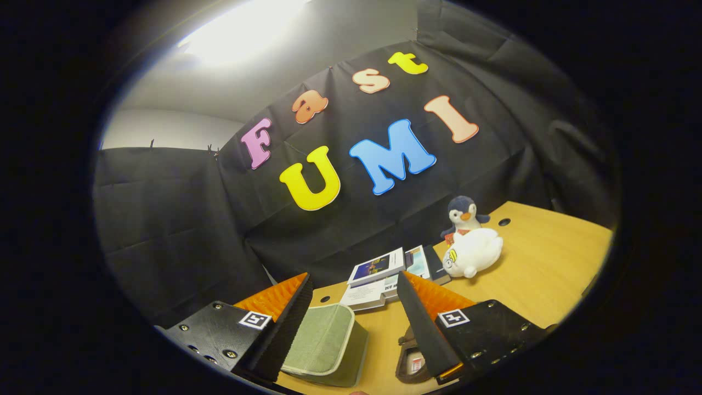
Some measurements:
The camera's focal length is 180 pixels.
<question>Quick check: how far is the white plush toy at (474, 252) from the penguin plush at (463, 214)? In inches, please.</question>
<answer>6.4 inches</answer>
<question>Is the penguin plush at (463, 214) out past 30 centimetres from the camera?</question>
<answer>yes</answer>
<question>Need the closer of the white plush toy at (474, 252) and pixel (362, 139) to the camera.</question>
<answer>the white plush toy at (474, 252)</answer>
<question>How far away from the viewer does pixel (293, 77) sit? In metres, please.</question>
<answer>1.879 metres</answer>
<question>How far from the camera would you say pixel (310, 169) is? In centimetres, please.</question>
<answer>92.6 centimetres</answer>
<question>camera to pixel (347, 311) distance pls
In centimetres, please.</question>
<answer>37.6 centimetres</answer>
